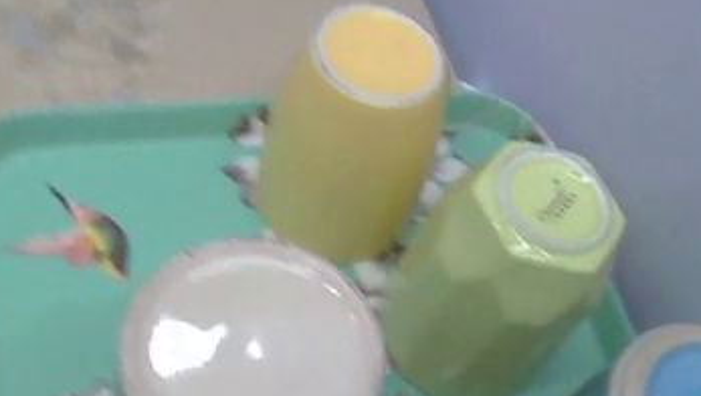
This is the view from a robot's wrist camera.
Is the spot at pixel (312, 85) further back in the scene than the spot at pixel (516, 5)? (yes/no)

No.

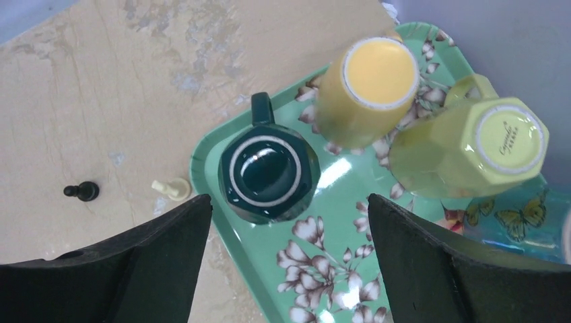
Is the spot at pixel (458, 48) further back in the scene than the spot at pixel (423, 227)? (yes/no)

Yes.

